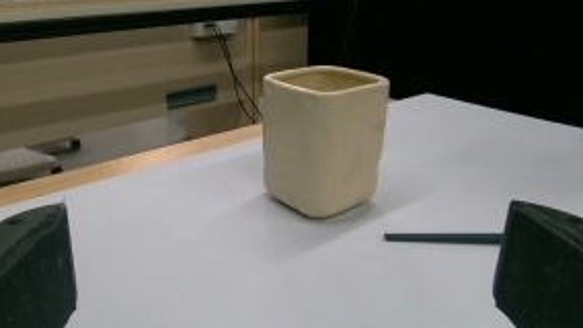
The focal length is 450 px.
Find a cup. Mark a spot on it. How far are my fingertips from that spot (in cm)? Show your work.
Where the fingertips would meet: pixel (274, 222), depth ~ 11.4 cm
Cup: pixel (325, 101), depth ~ 31.6 cm
Ahead = object depth - fingertip depth = 31.6 - 11.4 = 20.2 cm
Right of the fingertips ~ 5.3 cm
Down from the fingertips ~ -7.2 cm
Straight-line distance = sqrt(ahead**2 + right**2 + down**2) = sqrt(20.2**2 + 5.3**2 + (-7.2)**2) = 22.1 cm
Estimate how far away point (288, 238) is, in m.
0.345
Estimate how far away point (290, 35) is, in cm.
179.2
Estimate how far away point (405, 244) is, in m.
0.333
